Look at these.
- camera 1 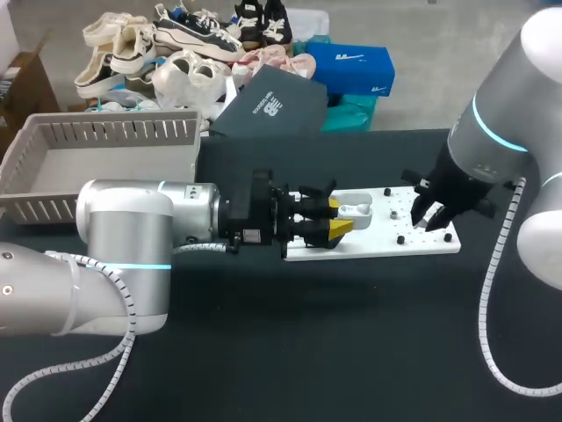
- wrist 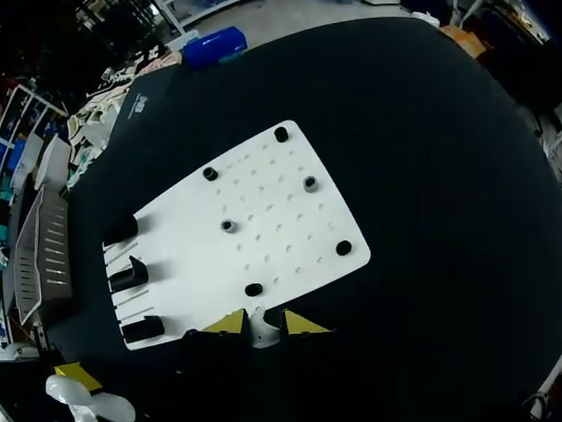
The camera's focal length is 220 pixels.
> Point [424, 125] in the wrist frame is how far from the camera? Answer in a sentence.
Point [424, 125] in the wrist frame sits about 7.6 inches away.
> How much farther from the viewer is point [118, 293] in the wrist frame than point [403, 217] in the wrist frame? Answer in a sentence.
It's 1.4 inches deeper.
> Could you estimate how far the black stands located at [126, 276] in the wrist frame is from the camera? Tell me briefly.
About 7.3 inches.
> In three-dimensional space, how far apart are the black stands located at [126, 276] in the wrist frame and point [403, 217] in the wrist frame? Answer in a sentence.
I'd say 11.1 inches.
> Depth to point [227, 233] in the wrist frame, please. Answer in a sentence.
Its depth is about 7.8 inches.
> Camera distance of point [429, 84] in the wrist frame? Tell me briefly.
Around 8.0 inches.
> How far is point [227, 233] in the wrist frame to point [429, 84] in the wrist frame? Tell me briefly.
Close to 12.1 inches.
